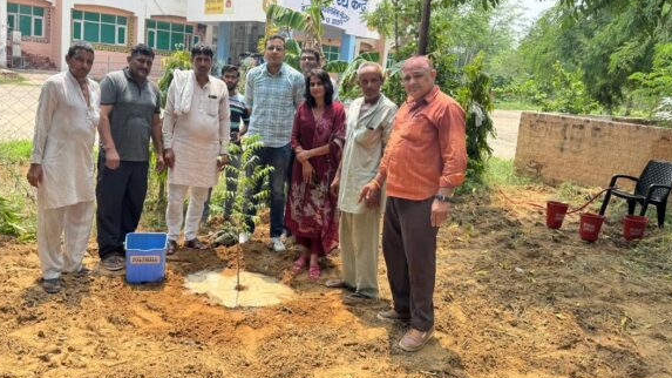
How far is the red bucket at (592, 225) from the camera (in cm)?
613.7
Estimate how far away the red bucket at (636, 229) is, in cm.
618.4
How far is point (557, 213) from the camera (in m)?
6.60
